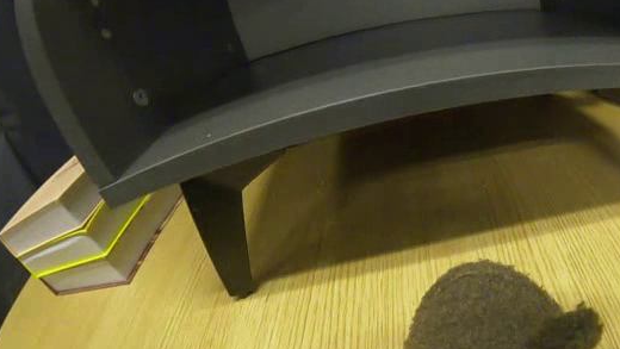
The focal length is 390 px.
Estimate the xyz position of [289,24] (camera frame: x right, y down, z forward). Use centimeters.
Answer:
(-3.3, -18.8, 39.7)

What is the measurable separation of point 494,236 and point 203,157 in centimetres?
15.6

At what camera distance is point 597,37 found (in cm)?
17.5

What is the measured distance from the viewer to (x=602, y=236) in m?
0.159

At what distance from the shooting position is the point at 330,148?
398mm

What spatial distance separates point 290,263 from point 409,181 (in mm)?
110

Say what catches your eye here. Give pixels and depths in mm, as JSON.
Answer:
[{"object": "shoe cabinet", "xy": [378, 76], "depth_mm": 177}]

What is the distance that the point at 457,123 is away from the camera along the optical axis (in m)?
0.352

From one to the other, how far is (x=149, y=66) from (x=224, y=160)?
4.57 inches

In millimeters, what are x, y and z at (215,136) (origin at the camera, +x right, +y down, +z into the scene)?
(-43, -21, 175)

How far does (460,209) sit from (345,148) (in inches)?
6.99

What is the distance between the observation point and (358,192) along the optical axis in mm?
291

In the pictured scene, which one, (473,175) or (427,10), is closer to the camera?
(473,175)

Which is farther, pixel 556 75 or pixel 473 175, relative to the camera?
pixel 473 175

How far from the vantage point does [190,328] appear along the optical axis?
0.223 meters

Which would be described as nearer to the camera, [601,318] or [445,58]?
[601,318]

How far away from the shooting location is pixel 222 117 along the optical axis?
204 mm

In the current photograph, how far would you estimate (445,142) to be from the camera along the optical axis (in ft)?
1.049
